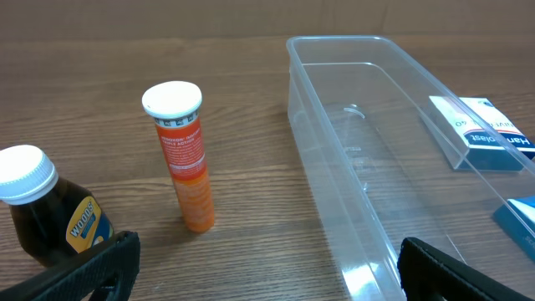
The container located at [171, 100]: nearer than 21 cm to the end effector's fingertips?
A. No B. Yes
B. Yes
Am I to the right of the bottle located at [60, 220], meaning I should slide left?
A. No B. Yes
B. Yes
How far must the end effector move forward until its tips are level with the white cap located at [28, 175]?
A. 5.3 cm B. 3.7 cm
A. 5.3 cm
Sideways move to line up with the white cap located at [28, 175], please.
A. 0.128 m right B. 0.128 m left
B. 0.128 m left
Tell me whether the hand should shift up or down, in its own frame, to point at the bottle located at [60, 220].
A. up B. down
B. down
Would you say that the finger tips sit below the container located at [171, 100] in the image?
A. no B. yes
B. yes
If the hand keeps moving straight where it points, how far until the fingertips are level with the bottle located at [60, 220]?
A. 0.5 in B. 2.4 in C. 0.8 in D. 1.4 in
B. 2.4 in
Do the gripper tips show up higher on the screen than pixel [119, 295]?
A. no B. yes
B. yes
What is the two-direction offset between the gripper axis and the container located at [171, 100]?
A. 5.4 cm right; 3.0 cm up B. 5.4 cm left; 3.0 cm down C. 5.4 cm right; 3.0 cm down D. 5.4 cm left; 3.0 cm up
D. 5.4 cm left; 3.0 cm up
